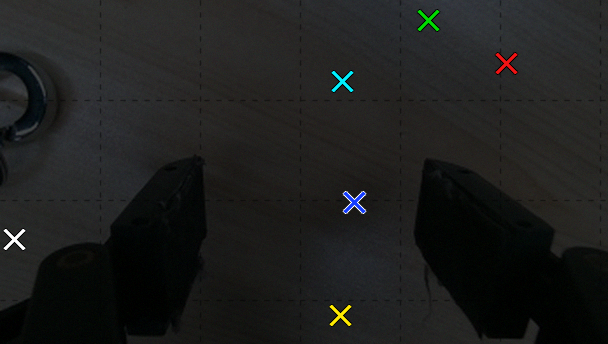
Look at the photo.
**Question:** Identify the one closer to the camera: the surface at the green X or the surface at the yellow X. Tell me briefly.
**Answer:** I'd say the surface at the green X.

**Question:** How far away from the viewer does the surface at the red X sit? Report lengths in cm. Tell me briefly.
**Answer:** About 11.5 cm.

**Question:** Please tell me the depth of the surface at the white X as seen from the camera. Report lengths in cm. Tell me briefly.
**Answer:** 10.8 cm or so.

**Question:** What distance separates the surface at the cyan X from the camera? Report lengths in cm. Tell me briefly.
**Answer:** Its depth is about 11.0 cm.

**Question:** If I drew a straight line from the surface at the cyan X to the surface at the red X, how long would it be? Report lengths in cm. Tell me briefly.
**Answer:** Best guess: 4.9 cm.

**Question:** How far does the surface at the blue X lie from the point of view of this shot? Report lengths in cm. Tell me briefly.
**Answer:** Estimated at 12.0 cm.

